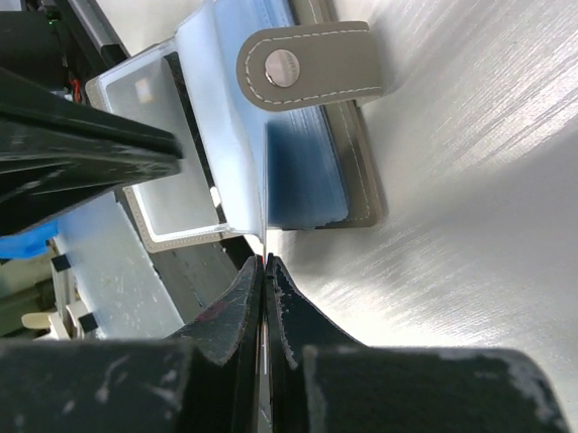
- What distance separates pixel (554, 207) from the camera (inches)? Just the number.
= 3.9
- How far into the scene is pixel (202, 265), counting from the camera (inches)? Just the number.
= 10.4
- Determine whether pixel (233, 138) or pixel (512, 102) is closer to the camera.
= pixel (512, 102)
